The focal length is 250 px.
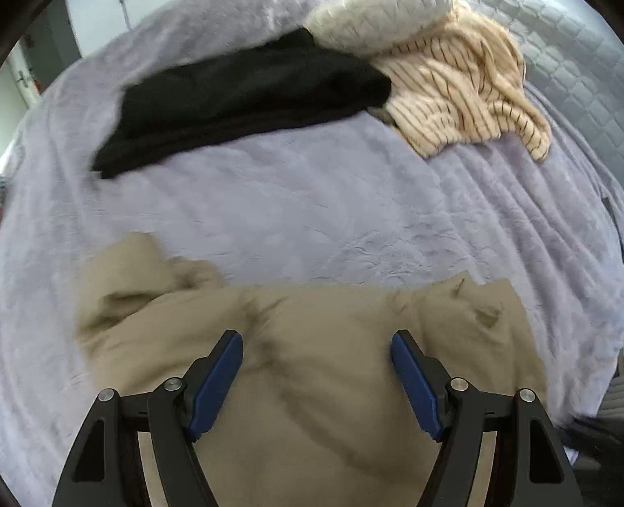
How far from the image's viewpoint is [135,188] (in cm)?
29.1

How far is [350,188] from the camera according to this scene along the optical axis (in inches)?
11.08

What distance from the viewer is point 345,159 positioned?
1.004 ft

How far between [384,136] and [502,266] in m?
0.24

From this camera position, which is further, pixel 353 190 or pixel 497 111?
pixel 497 111

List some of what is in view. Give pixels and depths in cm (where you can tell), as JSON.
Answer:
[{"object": "pale textured pillow", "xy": [376, 17]}, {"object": "folded black garment", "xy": [242, 98], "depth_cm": 32.9}, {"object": "lavender bed cover", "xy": [298, 209], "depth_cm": 26.6}, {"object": "cream striped garment", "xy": [457, 90], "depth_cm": 32.9}, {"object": "tan puffy jacket", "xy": [315, 380]}, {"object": "grey quilted headboard", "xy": [580, 70]}]

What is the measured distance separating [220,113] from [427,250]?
0.35 metres

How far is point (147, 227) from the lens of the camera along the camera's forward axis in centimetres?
26.2

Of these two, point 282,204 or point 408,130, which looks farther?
point 408,130

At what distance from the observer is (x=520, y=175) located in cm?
32.1

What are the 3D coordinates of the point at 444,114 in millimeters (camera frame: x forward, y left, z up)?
(336, -222, 240)

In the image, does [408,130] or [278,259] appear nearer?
[278,259]

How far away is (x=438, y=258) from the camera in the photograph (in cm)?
25.4

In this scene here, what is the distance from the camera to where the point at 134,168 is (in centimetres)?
30.8

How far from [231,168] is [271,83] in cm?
17.2

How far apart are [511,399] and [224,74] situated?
1.700 feet

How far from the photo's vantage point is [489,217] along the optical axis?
280mm

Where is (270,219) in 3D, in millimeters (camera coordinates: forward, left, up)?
(257, 43, 35)
